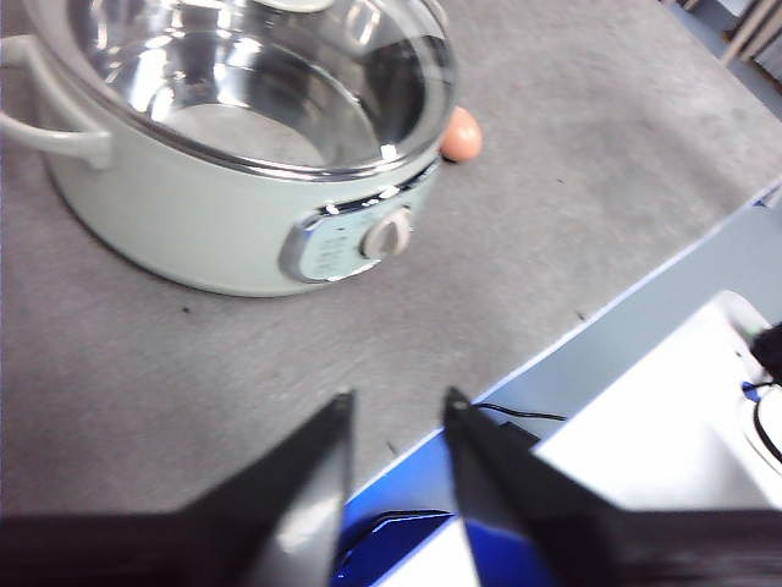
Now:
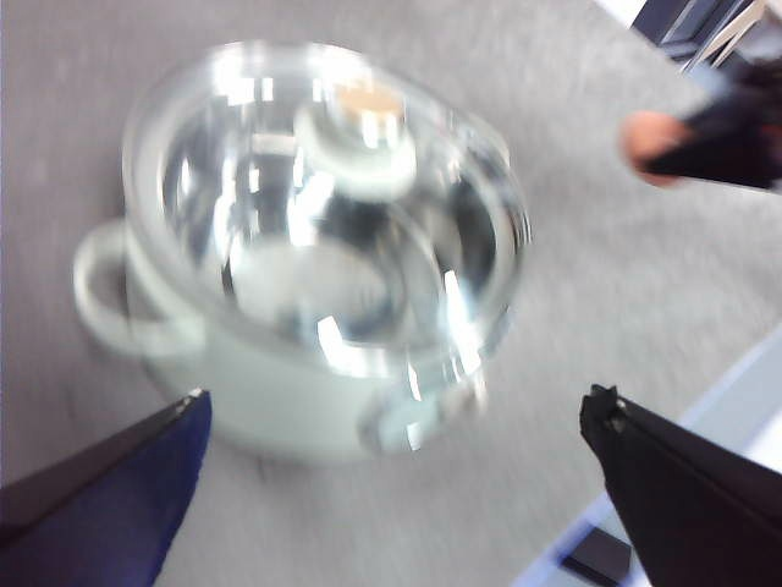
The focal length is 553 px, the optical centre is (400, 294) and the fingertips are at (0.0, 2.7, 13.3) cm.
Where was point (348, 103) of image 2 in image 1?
out of view
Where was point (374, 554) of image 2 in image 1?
[294, 381]
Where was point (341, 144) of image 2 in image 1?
out of view
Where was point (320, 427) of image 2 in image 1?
[240, 246]
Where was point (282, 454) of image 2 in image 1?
[205, 280]
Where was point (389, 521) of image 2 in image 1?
[313, 357]
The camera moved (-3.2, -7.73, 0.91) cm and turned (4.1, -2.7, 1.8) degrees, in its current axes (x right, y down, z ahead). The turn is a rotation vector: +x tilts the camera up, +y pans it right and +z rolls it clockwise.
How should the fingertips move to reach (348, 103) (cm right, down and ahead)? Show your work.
In image 1: out of view, so can't triangulate
Depth ~ 28.2 cm
Right of the camera = (x - centre x) * depth / focal length = (348 - 400) * 28.2 / 553 = -2.7 cm
Down from the camera = (y - centre y) * depth / focal length = (103 - 294) * 28.2 / 553 = -9.7 cm
From the fingertips = (right, down, depth) - fingertips = (-2.7, -9.7, 28.2) - (0.0, 2.7, 13.3) = (-2.7, -12.4, 14.9) cm
Between the fingers? no
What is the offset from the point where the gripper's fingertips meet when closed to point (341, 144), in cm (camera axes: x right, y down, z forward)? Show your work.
In image 1: out of view, so can't triangulate
Depth ~ 28.5 cm
Right of the camera = (x - centre x) * depth / focal length = (341 - 400) * 28.5 / 553 = -3.0 cm
Down from the camera = (y - centre y) * depth / focal length = (144 - 294) * 28.5 / 553 = -7.7 cm
From the fingertips = (right, down, depth) - fingertips = (-3.0, -7.7, 28.5) - (0.0, 2.7, 13.3) = (-3.0, -10.4, 15.2) cm
Between the fingers? no
